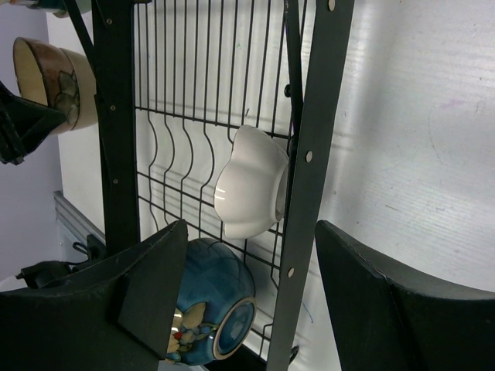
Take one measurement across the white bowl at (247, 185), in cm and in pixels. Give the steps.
Actual size: about 9.3 cm
Edges: (246, 238), (255, 128)
Size in pixels = sqrt((255 - 246)^2 + (238 - 128)^2) = 110 px
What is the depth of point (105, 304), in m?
0.068
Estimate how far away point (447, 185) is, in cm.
21.3
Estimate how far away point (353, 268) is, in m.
0.094
